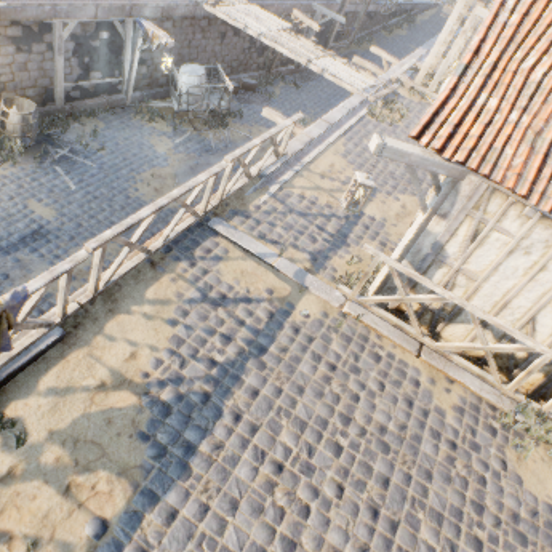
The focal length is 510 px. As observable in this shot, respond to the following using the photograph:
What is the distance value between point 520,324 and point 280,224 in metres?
4.49

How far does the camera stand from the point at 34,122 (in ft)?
45.8

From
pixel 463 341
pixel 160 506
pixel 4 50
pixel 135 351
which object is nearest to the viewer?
pixel 160 506

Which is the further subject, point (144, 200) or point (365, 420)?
point (144, 200)

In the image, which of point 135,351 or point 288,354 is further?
point 288,354

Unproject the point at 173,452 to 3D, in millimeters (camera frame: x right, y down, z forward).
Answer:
(-1205, 2042, 5879)

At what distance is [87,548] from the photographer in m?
4.84

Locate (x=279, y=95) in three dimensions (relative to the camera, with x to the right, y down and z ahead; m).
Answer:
(0.07, -8.46, 23.98)

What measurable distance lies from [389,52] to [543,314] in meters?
27.9

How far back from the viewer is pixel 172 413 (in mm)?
6227

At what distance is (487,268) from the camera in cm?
811

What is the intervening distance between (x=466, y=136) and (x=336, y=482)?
5.04m

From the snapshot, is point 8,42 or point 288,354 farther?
point 8,42

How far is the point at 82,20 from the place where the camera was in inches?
594

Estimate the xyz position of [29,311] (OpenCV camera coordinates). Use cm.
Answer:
(-277, 39, 556)

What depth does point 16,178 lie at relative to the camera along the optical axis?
13230 millimetres

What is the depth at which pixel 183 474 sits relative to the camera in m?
5.73

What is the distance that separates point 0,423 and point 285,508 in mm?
3276

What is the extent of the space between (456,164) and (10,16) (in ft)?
40.6

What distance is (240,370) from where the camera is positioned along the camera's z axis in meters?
7.11

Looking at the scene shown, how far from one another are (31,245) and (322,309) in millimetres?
7349

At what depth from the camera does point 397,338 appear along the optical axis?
8.77 meters

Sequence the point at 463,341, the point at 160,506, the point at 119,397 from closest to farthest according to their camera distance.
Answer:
the point at 160,506 → the point at 119,397 → the point at 463,341
